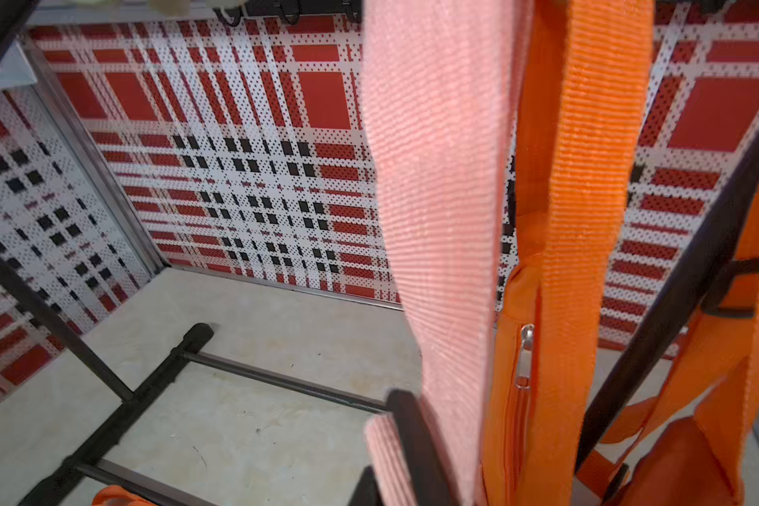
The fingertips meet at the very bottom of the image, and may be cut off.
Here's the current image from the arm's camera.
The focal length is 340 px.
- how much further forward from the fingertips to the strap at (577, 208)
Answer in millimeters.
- 23 mm
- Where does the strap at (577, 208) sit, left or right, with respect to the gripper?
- right
